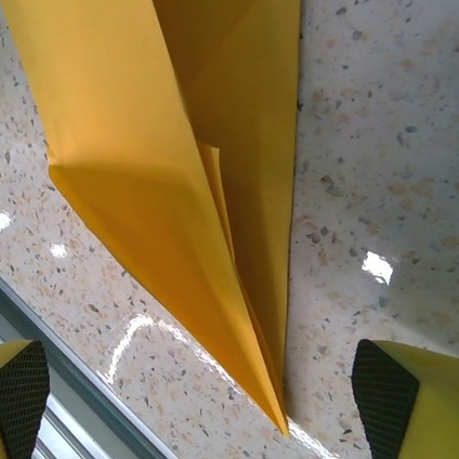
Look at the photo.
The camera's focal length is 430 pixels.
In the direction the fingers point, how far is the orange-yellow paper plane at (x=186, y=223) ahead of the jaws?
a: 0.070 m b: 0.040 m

b

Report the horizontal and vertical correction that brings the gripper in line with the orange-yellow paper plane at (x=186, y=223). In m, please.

left by 0.004 m, up by 0.013 m

